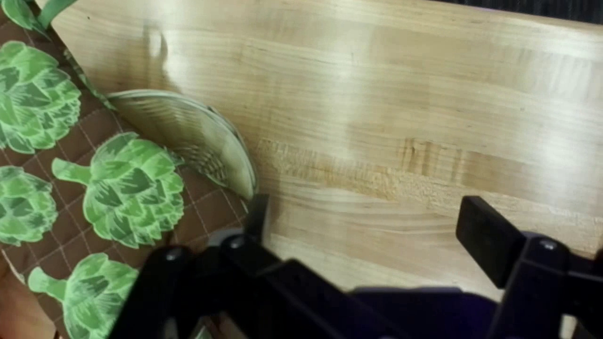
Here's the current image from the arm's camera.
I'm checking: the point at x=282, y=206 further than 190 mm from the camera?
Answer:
yes
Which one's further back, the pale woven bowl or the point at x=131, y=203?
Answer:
the pale woven bowl
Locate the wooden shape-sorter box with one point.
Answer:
not in the image
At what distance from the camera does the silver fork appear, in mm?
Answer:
not in the image
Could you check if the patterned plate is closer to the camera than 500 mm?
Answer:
patterned plate not found
